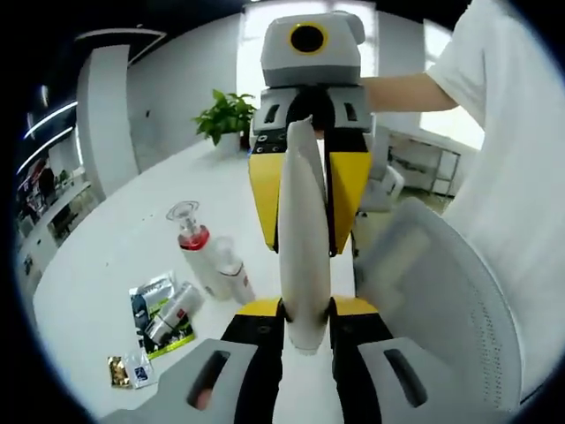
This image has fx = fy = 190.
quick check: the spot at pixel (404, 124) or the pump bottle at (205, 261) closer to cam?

The pump bottle at (205, 261)

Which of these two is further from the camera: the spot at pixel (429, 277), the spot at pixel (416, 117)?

The spot at pixel (416, 117)

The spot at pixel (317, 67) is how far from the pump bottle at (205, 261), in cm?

23.8 cm

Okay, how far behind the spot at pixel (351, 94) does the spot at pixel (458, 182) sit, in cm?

178.7 cm

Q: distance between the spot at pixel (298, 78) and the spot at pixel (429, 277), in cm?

26.9 cm

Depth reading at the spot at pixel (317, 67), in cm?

10.6 cm

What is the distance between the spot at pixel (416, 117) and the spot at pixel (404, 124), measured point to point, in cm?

20.1 cm

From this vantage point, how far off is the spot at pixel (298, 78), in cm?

11.7 cm

